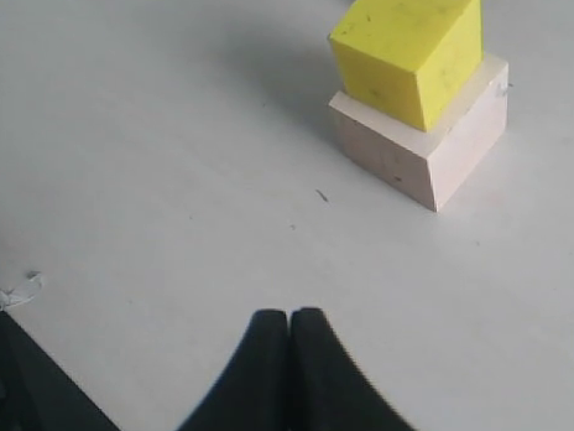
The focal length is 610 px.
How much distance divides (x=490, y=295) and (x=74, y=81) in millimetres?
426

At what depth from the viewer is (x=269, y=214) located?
46.4 centimetres

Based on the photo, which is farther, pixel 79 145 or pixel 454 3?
pixel 79 145

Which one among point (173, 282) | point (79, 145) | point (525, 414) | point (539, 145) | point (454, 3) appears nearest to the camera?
point (454, 3)

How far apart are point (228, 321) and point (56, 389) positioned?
8.26 inches

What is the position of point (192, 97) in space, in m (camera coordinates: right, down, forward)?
(-0.084, -0.105, 0.534)

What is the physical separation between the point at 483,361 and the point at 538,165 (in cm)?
13.9

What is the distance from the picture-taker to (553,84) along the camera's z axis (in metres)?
0.440

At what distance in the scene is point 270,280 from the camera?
0.441 metres

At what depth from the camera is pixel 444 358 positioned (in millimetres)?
386

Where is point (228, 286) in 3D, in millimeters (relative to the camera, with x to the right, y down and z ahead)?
(-43, 52, 449)

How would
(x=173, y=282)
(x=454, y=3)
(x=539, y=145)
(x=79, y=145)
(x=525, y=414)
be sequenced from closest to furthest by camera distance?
(x=454, y=3), (x=525, y=414), (x=539, y=145), (x=173, y=282), (x=79, y=145)

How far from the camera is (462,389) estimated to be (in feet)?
1.235

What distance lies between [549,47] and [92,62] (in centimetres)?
41.0

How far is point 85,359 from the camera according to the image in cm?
45.8

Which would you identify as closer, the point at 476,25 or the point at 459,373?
the point at 476,25

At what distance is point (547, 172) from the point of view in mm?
415

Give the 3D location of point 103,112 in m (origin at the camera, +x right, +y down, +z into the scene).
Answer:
(-0.169, -0.095, 0.557)

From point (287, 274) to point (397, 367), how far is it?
0.326ft

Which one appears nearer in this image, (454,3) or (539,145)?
(454,3)

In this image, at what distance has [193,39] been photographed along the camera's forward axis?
1.848 feet

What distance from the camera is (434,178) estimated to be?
384 mm

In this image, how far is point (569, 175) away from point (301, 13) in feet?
0.874
